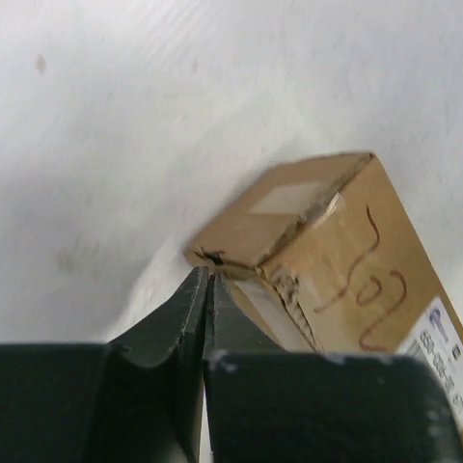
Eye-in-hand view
Would a sideways shift to the camera's left take the gripper away from or toward the white printed label at (433, 341)?
Away from
Drag the white printed label at (433, 341) horizontally toward the nearest side edge of the frame. Which of its sides is at the front, right or left?
Right
